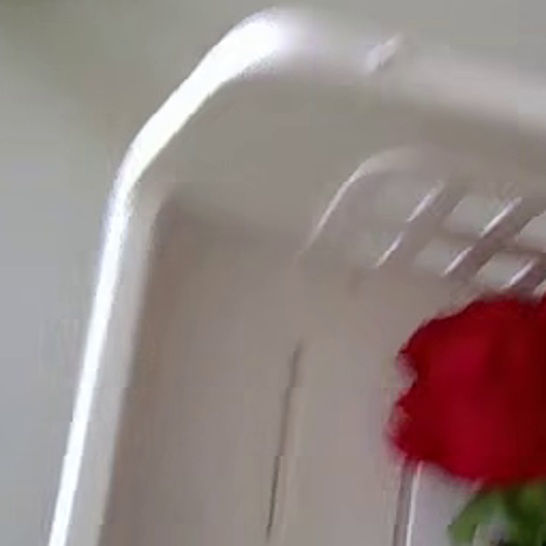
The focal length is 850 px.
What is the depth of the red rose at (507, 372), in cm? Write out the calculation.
Real size ≈ 6.2 cm
Opposite edges: (507, 298), (507, 484)
Apparent size = 484 - 298 = 186 px
Distance = focal length × real size / apparent size = 850 × 6.2 / 186 = 28.3 cm
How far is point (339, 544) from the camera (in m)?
0.311
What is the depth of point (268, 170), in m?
0.268
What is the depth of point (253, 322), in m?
0.316
